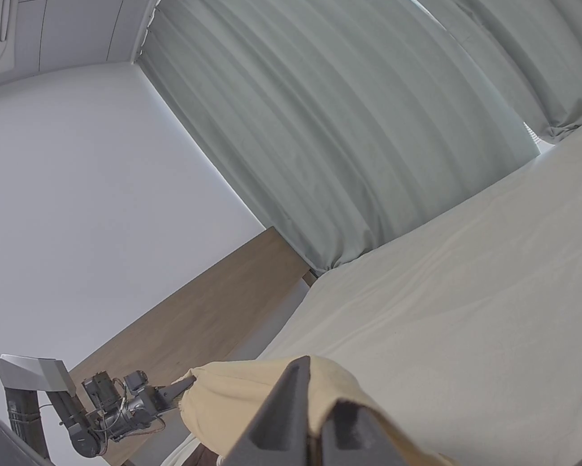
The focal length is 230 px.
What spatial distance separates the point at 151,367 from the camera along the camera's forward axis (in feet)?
2.664

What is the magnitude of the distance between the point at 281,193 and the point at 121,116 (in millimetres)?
1324

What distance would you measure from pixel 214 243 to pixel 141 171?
66.1 centimetres

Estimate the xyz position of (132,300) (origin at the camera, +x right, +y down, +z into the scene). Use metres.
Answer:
(-0.756, 0.309, 0.966)

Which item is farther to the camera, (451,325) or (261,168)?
(261,168)

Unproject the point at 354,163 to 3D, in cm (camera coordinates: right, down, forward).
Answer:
(32.8, -36.1, 115.6)

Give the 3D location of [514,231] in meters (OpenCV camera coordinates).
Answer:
(0.594, -0.006, 0.460)

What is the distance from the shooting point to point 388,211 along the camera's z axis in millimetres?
1140

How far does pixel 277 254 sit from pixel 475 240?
3.696ft

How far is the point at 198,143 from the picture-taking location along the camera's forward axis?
62.91 inches

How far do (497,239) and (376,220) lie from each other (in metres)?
0.727

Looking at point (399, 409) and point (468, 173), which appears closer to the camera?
point (399, 409)

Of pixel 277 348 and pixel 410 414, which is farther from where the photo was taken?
pixel 277 348

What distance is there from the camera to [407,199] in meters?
1.067

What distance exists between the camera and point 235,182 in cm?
156.2

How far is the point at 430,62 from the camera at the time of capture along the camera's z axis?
0.736 metres

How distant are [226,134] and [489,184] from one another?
1.515 m

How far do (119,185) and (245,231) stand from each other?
32.77 inches

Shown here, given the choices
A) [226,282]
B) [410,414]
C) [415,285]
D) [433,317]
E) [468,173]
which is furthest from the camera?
[226,282]

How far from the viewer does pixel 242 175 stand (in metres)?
1.523

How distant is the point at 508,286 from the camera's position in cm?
35.1

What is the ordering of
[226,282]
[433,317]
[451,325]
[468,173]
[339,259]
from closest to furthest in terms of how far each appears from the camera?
[451,325] < [433,317] < [468,173] < [226,282] < [339,259]

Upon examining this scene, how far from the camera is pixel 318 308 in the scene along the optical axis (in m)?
1.063
